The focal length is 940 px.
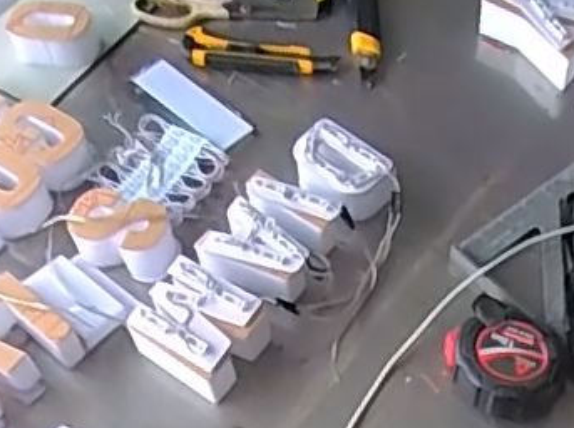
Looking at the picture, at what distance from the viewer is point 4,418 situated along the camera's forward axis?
2.436ft

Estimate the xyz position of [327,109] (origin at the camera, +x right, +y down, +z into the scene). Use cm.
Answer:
(3.8, -10.0, 89.3)

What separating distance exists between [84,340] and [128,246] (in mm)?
83

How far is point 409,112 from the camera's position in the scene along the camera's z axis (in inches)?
34.96

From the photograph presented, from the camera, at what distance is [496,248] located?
78.3 cm

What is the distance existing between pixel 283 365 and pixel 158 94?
314mm

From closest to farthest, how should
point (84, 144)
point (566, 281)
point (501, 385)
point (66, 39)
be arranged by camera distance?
point (501, 385)
point (566, 281)
point (84, 144)
point (66, 39)

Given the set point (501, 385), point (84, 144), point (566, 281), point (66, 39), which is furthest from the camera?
point (66, 39)

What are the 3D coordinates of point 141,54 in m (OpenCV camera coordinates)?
(-0.150, -0.165, 0.971)

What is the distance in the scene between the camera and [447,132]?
873mm

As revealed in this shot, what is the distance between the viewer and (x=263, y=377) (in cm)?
74.2

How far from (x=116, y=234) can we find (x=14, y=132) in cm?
16.3

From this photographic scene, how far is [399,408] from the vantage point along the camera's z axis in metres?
0.706

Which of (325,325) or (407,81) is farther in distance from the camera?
(407,81)

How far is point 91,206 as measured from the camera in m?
0.802

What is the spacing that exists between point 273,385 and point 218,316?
7.1 centimetres

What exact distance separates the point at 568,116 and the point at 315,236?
28.7 cm

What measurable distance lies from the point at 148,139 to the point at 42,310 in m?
0.203

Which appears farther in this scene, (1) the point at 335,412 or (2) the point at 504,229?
(2) the point at 504,229

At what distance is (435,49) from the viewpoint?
0.934m

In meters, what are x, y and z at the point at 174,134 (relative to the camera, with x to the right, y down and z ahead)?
(-0.105, -0.074, 0.880)

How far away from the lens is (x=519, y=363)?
27.19 inches
